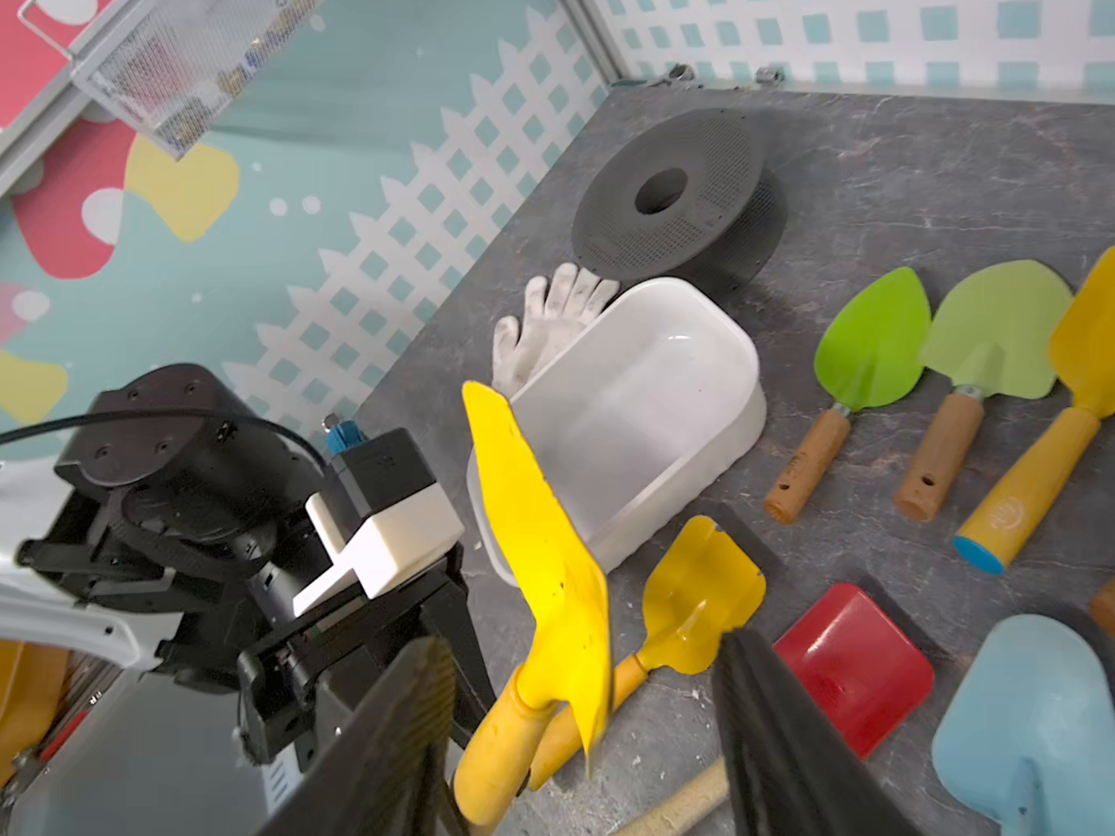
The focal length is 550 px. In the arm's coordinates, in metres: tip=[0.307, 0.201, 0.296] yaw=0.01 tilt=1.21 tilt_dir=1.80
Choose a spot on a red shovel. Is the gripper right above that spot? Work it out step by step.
Red shovel: pixel (862, 670)
Where the gripper would land: (857, 797)
Offset right in the picture: about 0.020 m
Offset up in the picture: about 0.052 m
Picture right, in the arm's axes = (cos(yaw), sin(yaw)) = (cos(0.01), sin(0.01)) = (1.000, 0.010)
Picture up, in the arm's axes = (-sin(yaw), cos(yaw)) = (-0.010, 1.000)
Move = offset right * picture right + offset up * picture up = 0.020 * (1.000, 0.010) + 0.052 * (-0.010, 1.000) = (0.019, 0.052) m
Goal = tip + move = (0.307, 0.201) + (0.019, 0.052) = (0.326, 0.253) m
Distance to move = sqrt(0.019^2 + 0.052^2) = 0.055 m
Lined up (within 0.02 m)? 0.055 >= 0.02, so no
